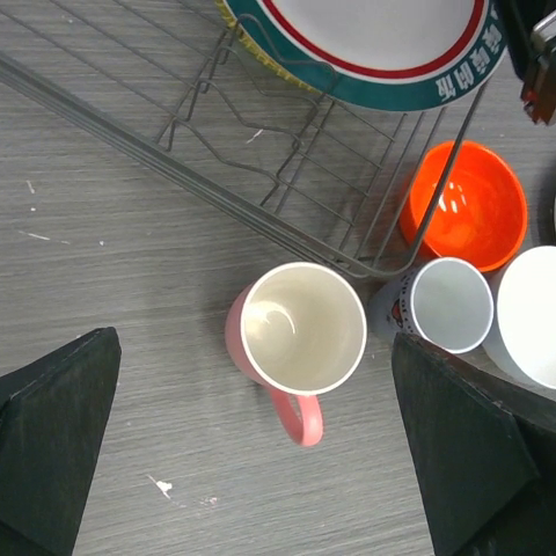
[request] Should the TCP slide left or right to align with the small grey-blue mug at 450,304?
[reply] right
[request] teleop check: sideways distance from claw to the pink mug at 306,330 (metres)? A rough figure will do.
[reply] 0.04 metres right
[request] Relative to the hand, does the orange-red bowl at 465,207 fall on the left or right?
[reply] right
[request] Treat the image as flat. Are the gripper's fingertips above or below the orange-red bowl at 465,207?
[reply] below
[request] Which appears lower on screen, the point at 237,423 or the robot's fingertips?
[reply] the point at 237,423
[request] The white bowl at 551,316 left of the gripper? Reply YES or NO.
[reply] NO
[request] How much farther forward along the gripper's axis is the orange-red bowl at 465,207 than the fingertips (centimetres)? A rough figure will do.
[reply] 25 centimetres
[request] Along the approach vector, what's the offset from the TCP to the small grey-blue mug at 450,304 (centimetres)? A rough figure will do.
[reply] 14 centimetres
